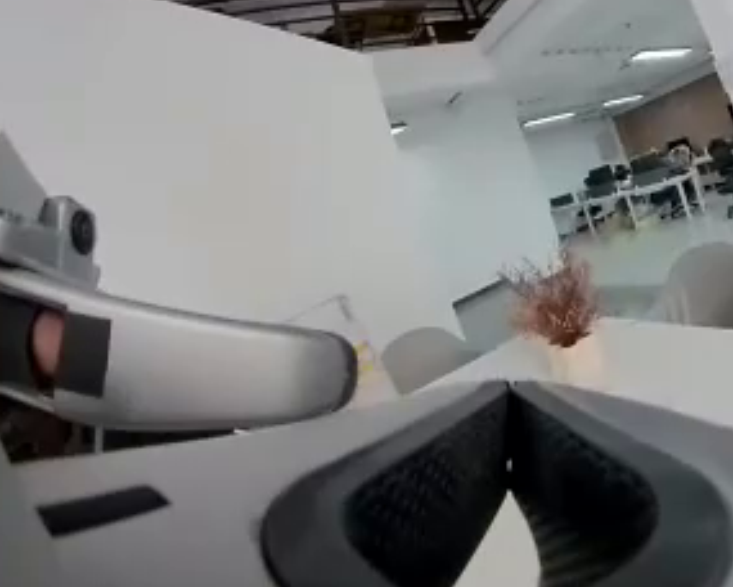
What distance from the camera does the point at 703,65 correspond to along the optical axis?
3.460 metres

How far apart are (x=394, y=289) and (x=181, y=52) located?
1.398 meters

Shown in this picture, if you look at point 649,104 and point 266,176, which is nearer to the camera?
point 266,176

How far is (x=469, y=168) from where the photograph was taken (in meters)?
4.766

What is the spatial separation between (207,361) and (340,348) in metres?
0.036

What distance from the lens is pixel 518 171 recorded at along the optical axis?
189.56 inches

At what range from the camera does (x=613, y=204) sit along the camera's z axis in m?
4.975

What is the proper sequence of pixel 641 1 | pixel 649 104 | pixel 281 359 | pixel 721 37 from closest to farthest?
pixel 281 359 < pixel 721 37 < pixel 641 1 < pixel 649 104

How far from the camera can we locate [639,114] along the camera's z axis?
4613 mm

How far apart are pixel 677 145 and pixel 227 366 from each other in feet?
21.384

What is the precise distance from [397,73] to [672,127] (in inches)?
174.16

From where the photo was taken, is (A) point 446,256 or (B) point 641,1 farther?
(A) point 446,256

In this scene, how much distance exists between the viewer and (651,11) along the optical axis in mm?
2568

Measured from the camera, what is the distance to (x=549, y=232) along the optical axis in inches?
193.91

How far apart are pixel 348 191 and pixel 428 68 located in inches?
96.15

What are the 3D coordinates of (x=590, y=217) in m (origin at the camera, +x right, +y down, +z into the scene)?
(3.226, -1.026, 4.967)

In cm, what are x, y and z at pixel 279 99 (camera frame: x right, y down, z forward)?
(-43.0, -83.1, 165.5)

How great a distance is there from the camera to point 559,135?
495.0 centimetres

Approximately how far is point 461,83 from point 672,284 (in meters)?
3.239

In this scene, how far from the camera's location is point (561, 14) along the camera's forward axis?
2225 mm

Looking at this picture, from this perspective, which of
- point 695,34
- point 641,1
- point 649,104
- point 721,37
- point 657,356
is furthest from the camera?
point 649,104

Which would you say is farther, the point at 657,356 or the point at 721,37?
the point at 721,37

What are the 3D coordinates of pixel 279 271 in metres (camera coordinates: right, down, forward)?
(-0.346, -0.081, 1.620)
